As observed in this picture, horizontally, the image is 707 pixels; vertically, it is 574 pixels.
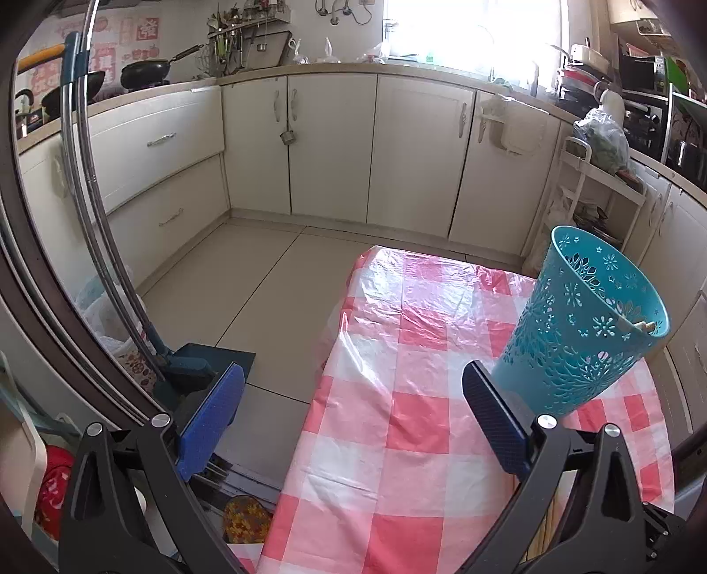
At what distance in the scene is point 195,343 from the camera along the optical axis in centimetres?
74.6

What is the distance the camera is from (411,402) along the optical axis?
22.2 centimetres

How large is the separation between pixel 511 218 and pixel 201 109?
4.541ft

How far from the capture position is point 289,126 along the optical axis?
970mm

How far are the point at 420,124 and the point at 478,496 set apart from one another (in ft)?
3.484

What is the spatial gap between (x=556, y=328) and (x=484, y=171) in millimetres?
971

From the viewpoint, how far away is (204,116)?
0.861m

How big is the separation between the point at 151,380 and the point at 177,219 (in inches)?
27.73

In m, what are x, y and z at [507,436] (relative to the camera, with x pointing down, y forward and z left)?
(0.048, 0.066, -0.049)

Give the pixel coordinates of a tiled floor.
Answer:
[248, 283]

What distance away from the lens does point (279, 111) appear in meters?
0.932

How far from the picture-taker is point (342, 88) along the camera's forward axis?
0.832 meters

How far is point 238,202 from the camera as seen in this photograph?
1.282 meters

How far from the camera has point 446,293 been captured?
33.4 cm

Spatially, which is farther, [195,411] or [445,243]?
[445,243]

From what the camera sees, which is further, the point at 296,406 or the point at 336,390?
the point at 296,406

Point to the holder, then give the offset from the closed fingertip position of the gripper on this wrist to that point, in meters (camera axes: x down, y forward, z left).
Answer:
[583,327], offset (-0.010, -0.011, -0.142)

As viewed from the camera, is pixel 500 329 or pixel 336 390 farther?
pixel 500 329

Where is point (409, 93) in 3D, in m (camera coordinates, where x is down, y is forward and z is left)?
(-0.705, 0.795, -0.212)
